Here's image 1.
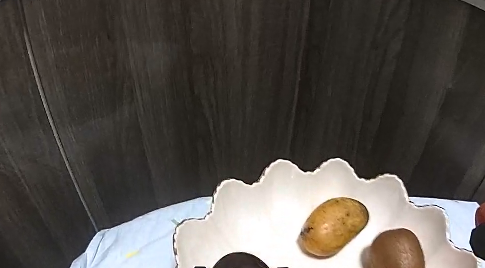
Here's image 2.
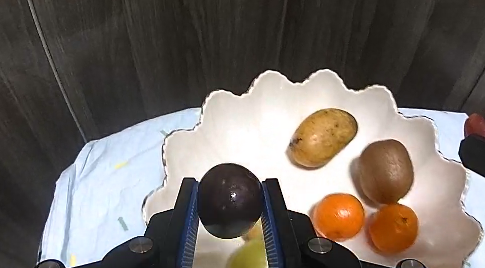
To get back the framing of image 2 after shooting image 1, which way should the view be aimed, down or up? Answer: down
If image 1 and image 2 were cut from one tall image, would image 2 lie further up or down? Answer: down
